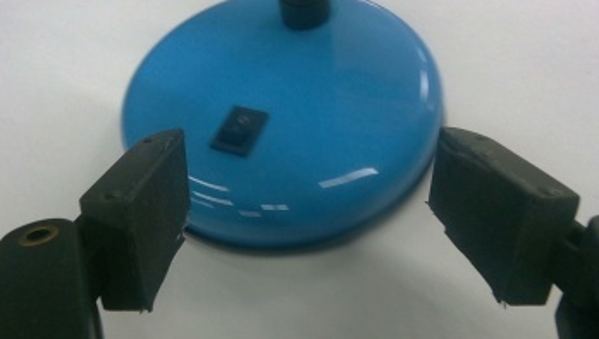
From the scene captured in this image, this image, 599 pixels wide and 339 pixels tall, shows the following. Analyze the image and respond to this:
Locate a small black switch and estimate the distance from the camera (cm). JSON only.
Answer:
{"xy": [238, 129], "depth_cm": 13.9}

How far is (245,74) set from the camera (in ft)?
0.51

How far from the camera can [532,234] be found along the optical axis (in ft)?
0.24

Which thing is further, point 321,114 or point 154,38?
point 154,38

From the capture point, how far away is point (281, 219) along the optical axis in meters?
0.13

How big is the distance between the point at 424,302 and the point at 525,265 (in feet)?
0.18

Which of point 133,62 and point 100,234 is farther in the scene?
point 133,62

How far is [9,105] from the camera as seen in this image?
0.623 ft

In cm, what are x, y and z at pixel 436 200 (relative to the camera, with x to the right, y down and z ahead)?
(3.5, 0.8, 9.9)

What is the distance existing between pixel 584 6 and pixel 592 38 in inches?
1.10

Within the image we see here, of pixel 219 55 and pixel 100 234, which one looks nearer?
pixel 100 234

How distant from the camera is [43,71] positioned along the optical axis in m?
0.20

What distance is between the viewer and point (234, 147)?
13.4 centimetres

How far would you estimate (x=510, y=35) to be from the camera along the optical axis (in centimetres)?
19.5

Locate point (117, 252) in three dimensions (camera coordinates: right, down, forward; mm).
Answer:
(-33, 15, 67)

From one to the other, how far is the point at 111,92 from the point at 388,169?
14.9cm

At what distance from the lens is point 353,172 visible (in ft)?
0.42

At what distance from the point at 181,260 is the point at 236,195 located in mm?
35
